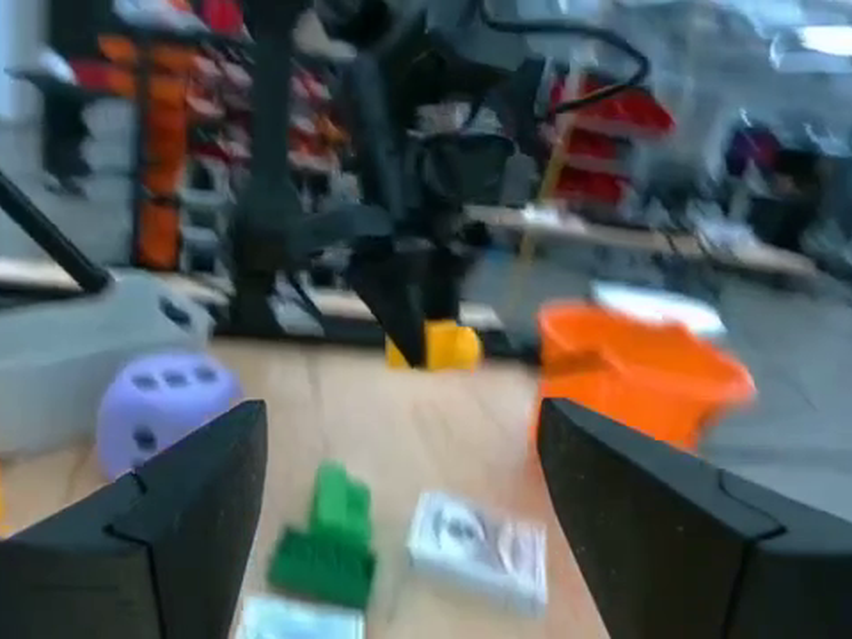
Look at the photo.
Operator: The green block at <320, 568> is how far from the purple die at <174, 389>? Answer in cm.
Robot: 14.9 cm or so.
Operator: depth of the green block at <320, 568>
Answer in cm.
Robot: Estimated at 34.2 cm.
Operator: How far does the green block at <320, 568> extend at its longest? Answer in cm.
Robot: My estimate is 6.2 cm.
